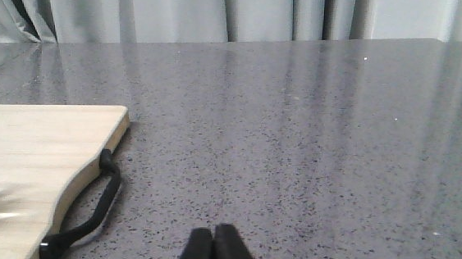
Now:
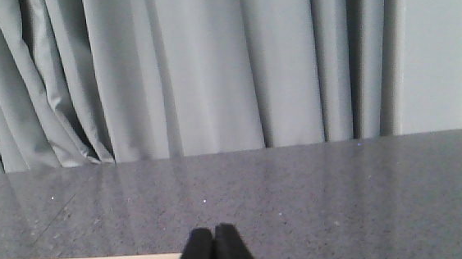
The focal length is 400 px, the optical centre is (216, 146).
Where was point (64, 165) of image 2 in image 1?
out of view
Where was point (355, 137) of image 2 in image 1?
[324, 38]
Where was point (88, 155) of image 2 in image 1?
[25, 30]
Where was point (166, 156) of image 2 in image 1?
[117, 41]
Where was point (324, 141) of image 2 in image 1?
[291, 40]
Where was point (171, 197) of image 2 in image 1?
[116, 71]
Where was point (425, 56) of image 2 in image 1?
out of view
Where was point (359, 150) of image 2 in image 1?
[326, 47]
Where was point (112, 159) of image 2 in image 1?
[54, 39]
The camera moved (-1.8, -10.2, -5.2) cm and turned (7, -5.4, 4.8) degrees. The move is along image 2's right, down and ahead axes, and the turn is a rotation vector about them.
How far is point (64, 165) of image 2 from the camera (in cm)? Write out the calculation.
Same point in image 1: out of view, so can't triangulate
Depth by eye ≈ 80.0 cm
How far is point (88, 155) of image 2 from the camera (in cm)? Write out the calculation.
Same point in image 1: (25, 30)
Lens distortion: small
Corrected for the turn = (25, 30) rotated by (-7, 5.4, -4.8) degrees = (67, 99)
Shift in y = 99 - 155 = -56 px
Pixels from centre = 99 - 146 = -47 px
Depth = (focal length × move down - pixels from centre × move ahead) / shift = (400 × (-10.2) - (-47) × (-5.2)) / (-56) = (-4080 - 244.4) / (-56) = -4324.4 / (-56) = 77.2 cm
